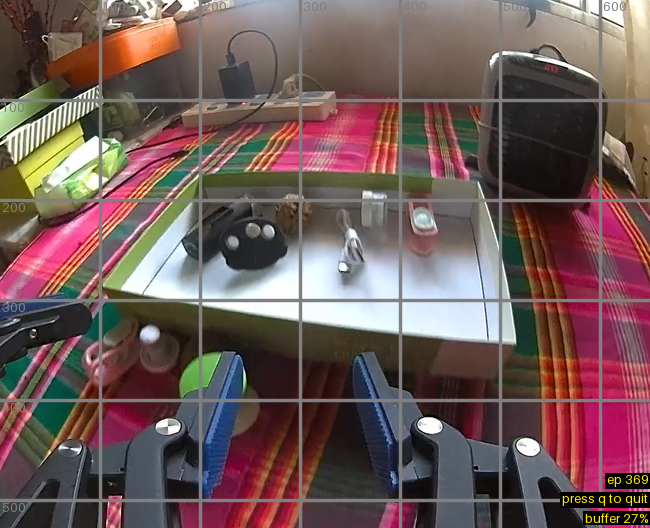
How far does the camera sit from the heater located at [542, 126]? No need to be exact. Approximately 22 centimetres.
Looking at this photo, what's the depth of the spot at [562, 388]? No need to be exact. Approximately 15 centimetres.
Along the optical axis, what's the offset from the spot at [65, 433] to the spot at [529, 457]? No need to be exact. Approximately -9 centimetres.
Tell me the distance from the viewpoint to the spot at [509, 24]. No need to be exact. Approximately 39 centimetres.
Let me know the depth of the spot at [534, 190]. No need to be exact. Approximately 26 centimetres.
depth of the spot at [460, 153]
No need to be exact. Approximately 36 centimetres.
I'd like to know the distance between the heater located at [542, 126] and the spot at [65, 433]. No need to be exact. Approximately 42 centimetres.
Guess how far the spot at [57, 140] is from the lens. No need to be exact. Approximately 38 centimetres.
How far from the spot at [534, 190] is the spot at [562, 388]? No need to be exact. Approximately 18 centimetres.
